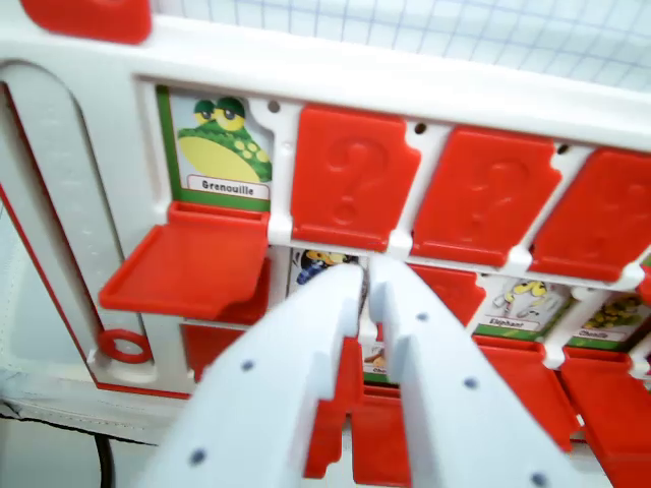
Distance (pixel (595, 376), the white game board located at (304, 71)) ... 13.2 cm
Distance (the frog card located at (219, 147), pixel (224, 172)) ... 0.7 cm
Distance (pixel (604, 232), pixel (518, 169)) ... 3.1 cm
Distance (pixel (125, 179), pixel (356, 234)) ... 5.7 cm
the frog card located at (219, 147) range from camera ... 8.6 cm
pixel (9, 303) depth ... 15.7 cm
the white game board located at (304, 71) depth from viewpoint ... 6.7 cm
